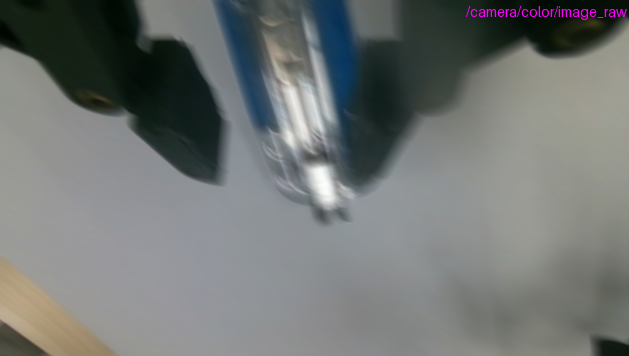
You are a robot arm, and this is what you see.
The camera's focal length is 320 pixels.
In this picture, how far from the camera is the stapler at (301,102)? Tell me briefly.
13.1cm from the camera.
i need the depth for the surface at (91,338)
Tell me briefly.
30.6cm.
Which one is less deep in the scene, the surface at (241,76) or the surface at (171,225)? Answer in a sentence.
The surface at (241,76) is in front.
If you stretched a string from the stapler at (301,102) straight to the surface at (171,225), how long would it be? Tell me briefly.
Best guess: 13.1cm.
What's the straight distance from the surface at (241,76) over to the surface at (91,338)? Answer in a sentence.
The distance is about 31.4cm.
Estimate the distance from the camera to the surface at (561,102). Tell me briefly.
Roughly 16.1cm.
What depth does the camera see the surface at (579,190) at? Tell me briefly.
Somewhere near 19.0cm.
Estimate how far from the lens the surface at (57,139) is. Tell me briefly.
Looks like 17.3cm.
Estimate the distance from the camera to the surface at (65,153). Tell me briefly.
17.8cm, roughly.
